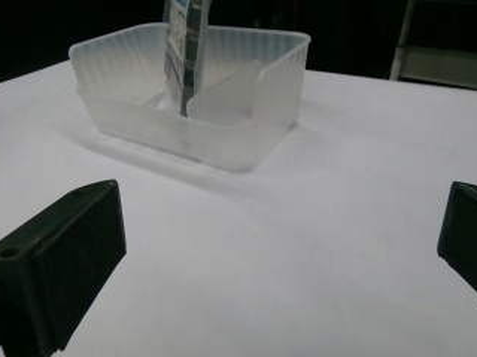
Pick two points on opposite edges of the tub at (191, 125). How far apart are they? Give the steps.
Real span ~ 24.2 cm
Edge pixels: (76, 86), (298, 104)
Span in pixels = sqrt((298 - 76)**2 + (104 - 86)**2) = 223 px
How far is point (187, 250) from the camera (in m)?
0.227
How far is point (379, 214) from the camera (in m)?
0.244
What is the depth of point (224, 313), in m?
0.188
